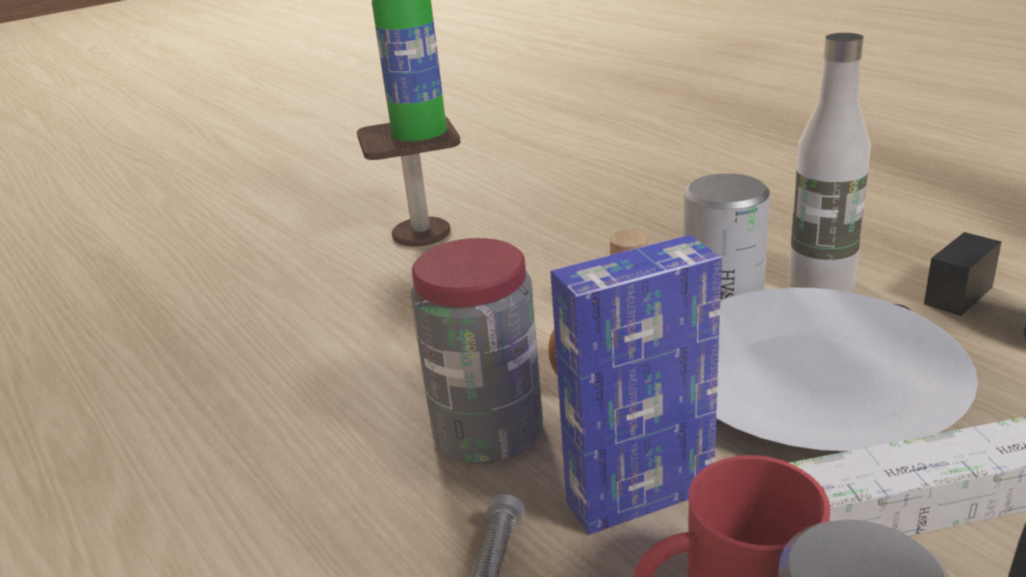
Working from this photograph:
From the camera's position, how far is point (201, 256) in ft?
3.331

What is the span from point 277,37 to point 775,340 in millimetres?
1574

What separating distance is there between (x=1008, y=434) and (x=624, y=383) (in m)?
0.259

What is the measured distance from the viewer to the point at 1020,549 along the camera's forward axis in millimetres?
295

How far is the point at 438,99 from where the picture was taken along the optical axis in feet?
3.059

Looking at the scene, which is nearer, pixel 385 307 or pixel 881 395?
pixel 881 395

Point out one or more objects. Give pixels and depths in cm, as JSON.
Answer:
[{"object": "bolt", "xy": [498, 534], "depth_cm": 56.7}]

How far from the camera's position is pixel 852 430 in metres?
0.646

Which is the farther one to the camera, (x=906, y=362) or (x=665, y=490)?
(x=906, y=362)

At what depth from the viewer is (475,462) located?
657mm

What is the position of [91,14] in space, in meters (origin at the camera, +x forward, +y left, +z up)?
(2.465, 1.159, 0.755)

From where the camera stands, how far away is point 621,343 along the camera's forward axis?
1.723 feet

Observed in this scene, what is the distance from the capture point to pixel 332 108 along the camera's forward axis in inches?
58.39

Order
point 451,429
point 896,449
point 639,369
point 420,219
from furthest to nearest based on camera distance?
point 420,219
point 451,429
point 896,449
point 639,369

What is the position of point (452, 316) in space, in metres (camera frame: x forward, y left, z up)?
(0.593, 0.040, -0.019)

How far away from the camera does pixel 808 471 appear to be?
565 mm

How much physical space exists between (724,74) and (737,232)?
782 mm

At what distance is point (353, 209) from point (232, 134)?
0.418m
